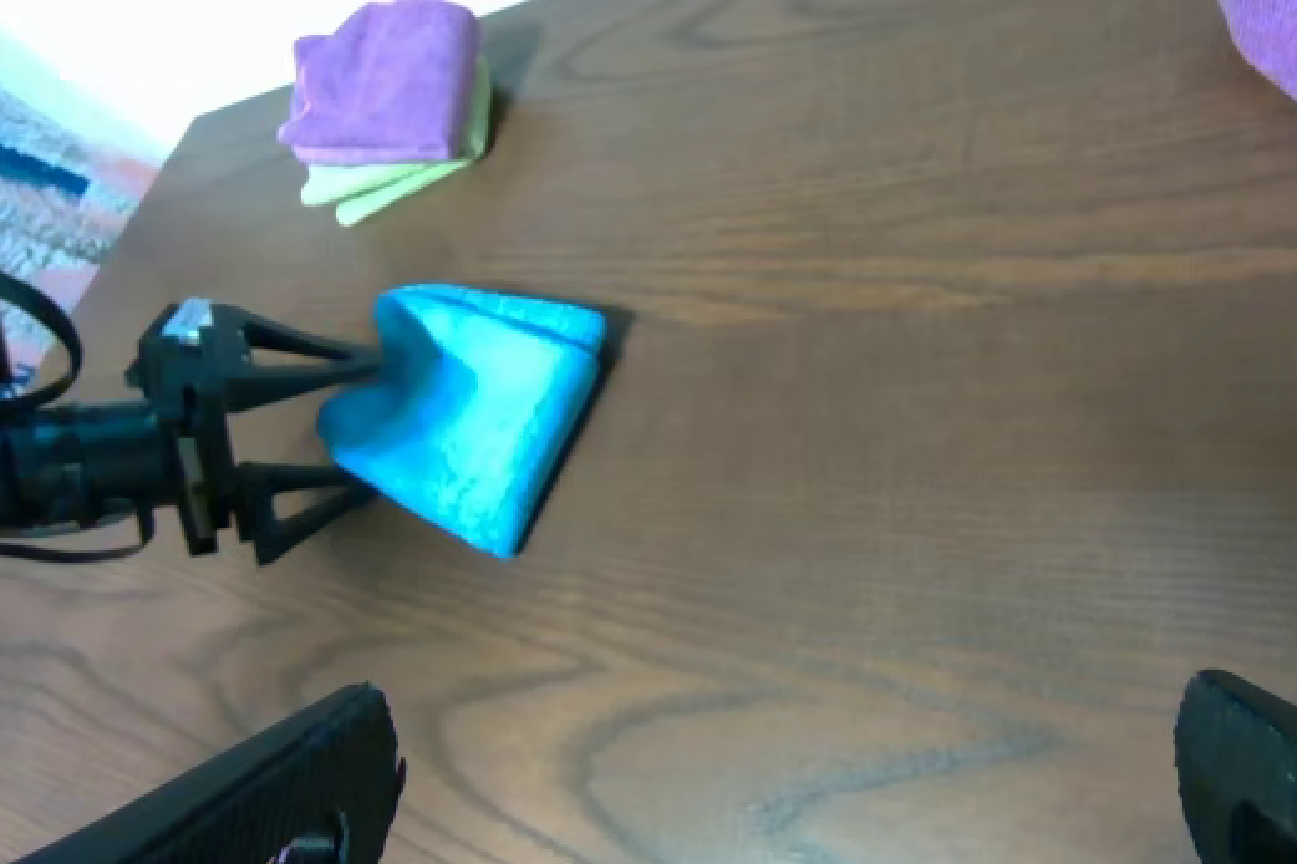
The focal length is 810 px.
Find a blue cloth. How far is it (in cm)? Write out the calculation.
Location: (454, 432)
Edges: (406, 506), (504, 296)
Size in pixels = √((504 − 406)² + (506 − 296)²) = 232 px
Real size ≈ 12.7 cm
Depth = focal length × real size ÷ size in pixels = 810 × 12.7 ÷ 232 = 44.3 cm
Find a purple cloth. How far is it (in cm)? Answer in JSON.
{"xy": [382, 98], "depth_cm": 58.1}
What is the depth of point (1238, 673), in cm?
25.7
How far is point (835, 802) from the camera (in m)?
0.295
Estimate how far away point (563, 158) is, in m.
0.556
